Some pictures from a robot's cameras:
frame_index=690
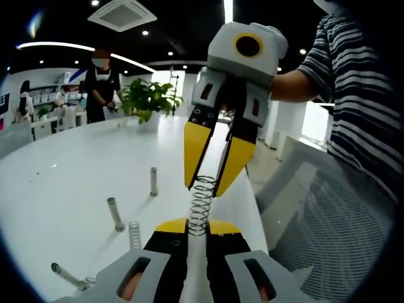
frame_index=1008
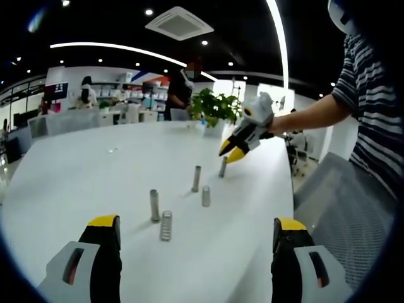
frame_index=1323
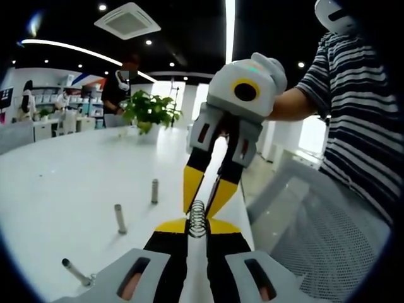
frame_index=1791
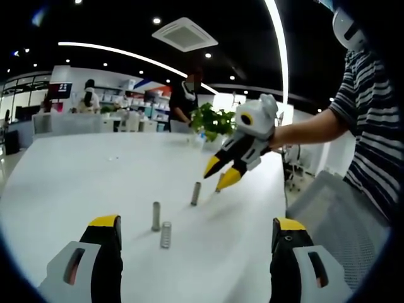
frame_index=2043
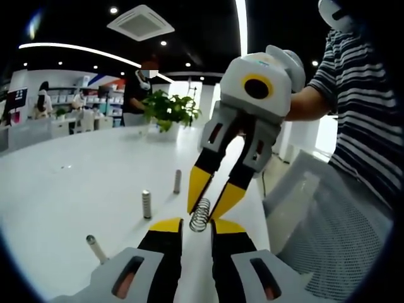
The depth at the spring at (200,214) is twelve centimetres.
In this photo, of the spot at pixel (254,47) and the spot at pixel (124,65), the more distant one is the spot at pixel (124,65).
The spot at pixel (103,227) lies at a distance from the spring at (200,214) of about seventeen centimetres.
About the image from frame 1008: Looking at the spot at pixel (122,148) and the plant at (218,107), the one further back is the plant at (218,107).
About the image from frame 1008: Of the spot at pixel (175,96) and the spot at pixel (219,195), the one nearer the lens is the spot at pixel (219,195).
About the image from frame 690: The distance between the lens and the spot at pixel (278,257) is fifteen centimetres.
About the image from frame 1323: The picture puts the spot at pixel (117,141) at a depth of seventy-one centimetres.
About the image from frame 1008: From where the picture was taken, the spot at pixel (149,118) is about two hundred eighty-six centimetres away.
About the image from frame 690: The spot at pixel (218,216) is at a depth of twenty-two centimetres.
